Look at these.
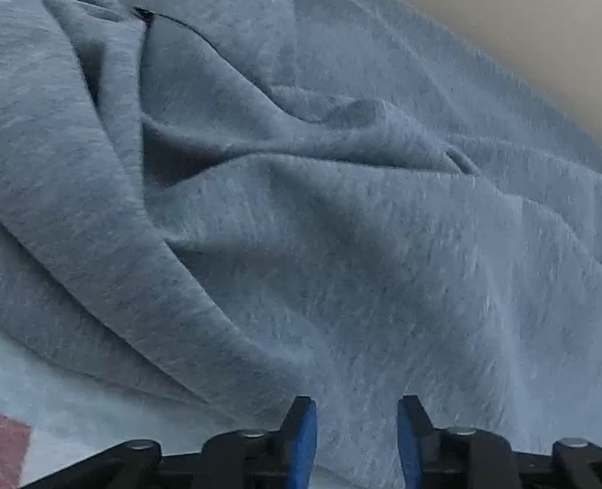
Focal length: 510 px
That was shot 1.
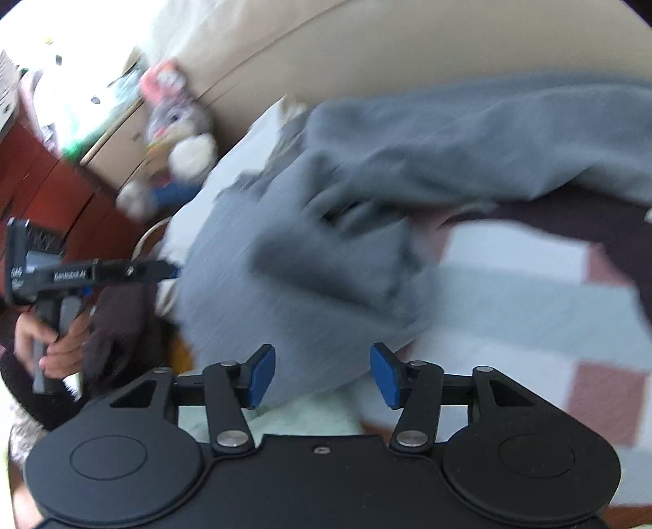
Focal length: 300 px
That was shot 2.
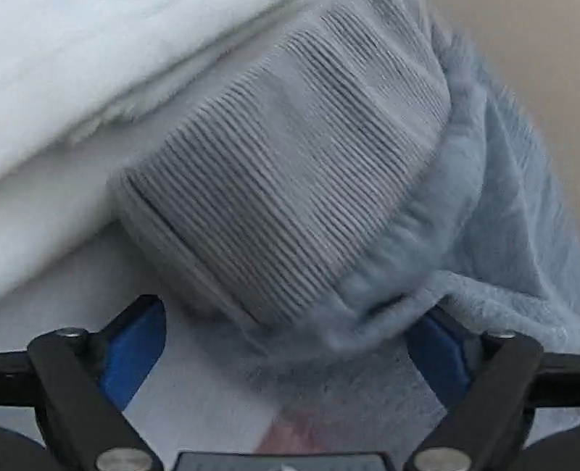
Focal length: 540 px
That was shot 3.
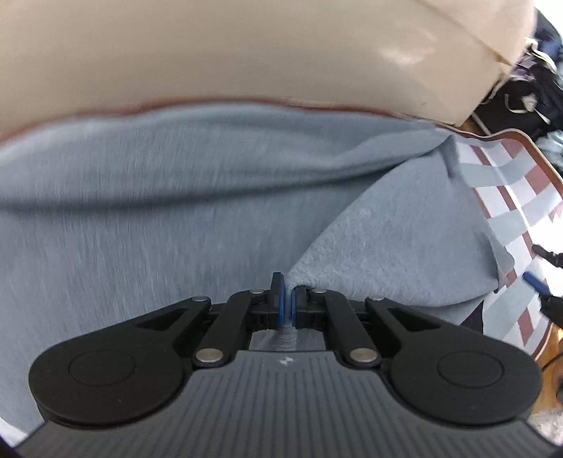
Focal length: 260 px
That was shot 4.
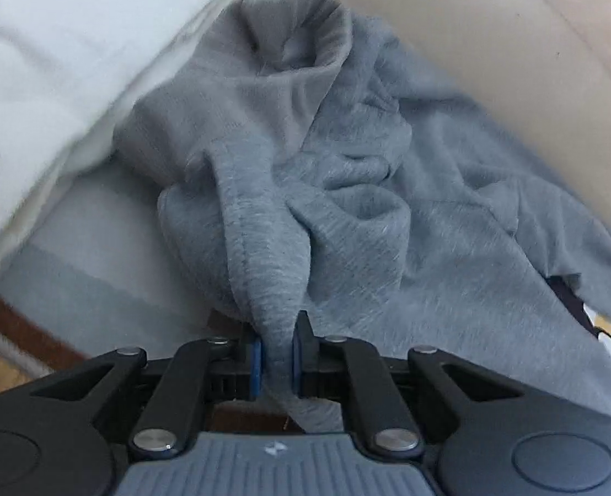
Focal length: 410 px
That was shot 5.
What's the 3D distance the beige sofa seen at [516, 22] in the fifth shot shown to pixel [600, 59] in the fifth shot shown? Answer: 6.2 inches
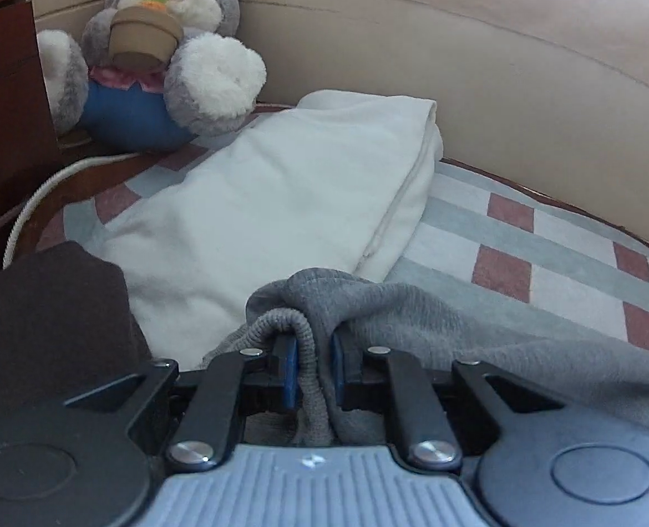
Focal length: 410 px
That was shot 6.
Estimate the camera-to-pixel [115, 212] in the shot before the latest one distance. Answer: 8.0 inches
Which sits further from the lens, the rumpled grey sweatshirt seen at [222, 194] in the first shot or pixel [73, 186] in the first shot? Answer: the rumpled grey sweatshirt seen at [222, 194] in the first shot
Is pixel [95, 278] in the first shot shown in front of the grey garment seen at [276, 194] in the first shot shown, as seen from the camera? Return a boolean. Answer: true
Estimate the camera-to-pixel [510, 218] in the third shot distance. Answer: 6.8 inches
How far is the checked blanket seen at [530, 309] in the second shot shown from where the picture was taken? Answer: 7.3 inches
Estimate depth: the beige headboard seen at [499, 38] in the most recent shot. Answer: 18.3 inches
